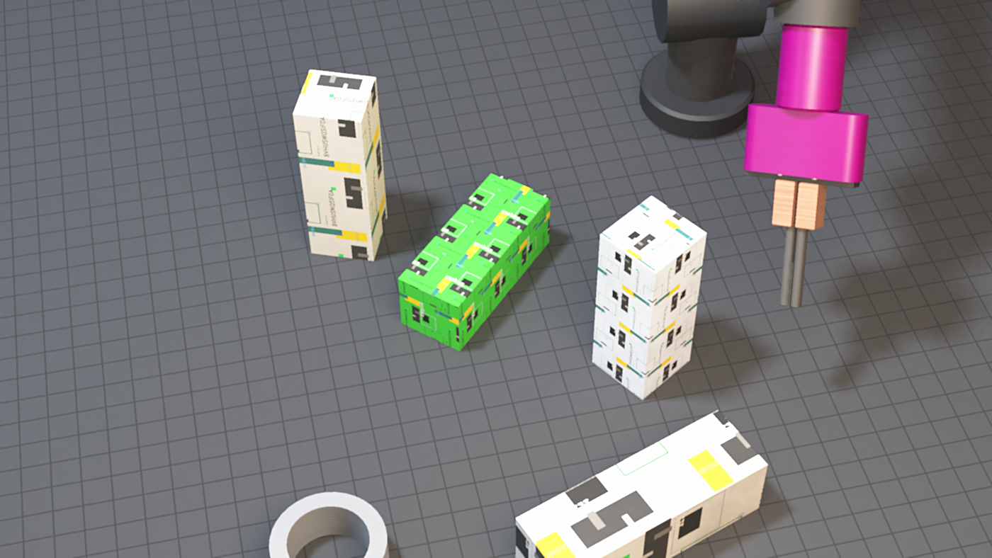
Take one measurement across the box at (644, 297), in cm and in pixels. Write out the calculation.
True size ≈ 10.1 cm
Endpoints: (597, 291), (697, 304)
Size in the image = √((697 − 597)² + (304 − 291)²) = 101 px
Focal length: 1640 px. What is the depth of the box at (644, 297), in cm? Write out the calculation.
Depth = focal length × true size / size in the image = 1640 × 10.1 / 101 = 164.0 cm
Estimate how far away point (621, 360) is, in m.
1.64
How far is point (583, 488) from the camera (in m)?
1.49
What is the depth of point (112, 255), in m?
1.79
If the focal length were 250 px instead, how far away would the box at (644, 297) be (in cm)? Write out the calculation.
Depth = focal length × true size / size in the image = 250 × 10.1 / 101 = 25.0 cm
